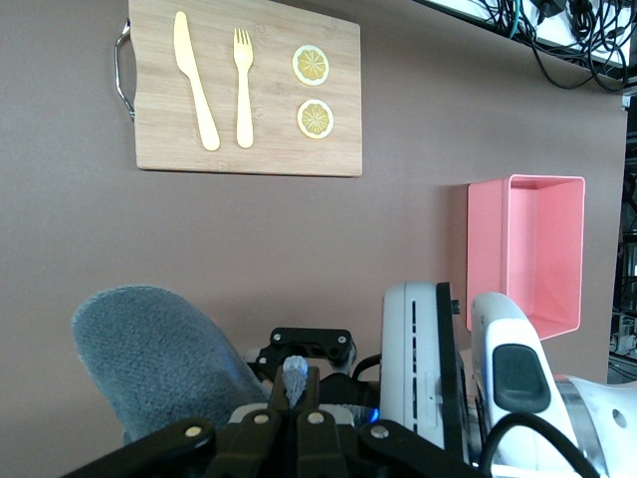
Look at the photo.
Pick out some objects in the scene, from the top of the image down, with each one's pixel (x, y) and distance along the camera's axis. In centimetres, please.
black cable bundle: [599, 37]; 100.7 cm
wooden cutting board: [166, 133]; 49.8 cm
pink plastic box: [526, 232]; 92.4 cm

